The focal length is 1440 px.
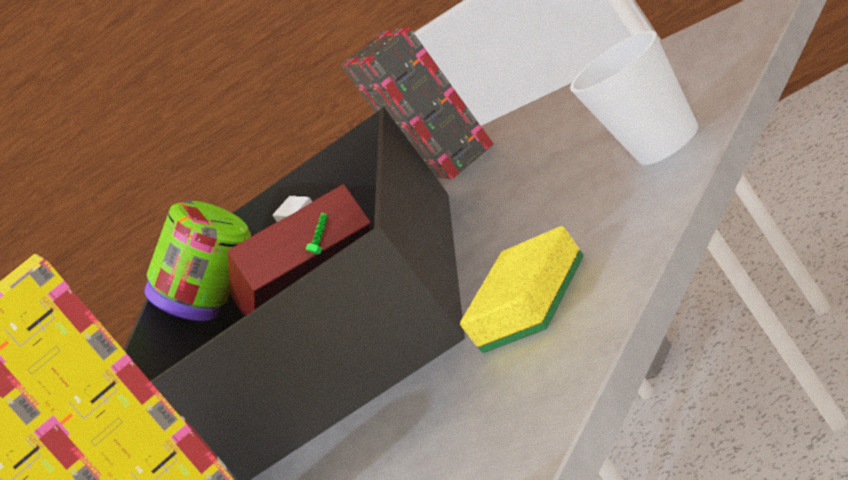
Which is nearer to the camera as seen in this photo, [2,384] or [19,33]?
[2,384]

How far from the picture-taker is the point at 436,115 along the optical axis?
5.208 ft

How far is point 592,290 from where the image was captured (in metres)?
1.104

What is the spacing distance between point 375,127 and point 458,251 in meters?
0.216

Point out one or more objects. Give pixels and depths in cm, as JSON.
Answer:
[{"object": "box", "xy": [287, 247], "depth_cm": 139.1}, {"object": "bolt", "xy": [318, 235], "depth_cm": 138.5}]

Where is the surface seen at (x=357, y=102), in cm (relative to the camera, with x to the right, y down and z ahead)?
(-17.9, -37.1, 388.1)

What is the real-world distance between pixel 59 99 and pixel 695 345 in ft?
6.711

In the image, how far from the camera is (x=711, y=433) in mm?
2562

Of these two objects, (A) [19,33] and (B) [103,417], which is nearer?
(B) [103,417]

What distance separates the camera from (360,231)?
55.61 inches

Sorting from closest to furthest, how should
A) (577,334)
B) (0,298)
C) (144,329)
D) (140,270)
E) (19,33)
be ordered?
(0,298) < (577,334) < (144,329) < (19,33) < (140,270)

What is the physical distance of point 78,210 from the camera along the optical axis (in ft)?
13.763

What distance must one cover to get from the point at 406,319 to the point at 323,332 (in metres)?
0.069

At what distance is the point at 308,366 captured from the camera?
3.906 feet

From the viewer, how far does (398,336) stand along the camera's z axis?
118.3cm

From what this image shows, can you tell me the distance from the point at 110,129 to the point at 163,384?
2969mm

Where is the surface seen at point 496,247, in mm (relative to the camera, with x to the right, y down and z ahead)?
(67, 7, 1323)

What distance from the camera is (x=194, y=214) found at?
144.6 cm
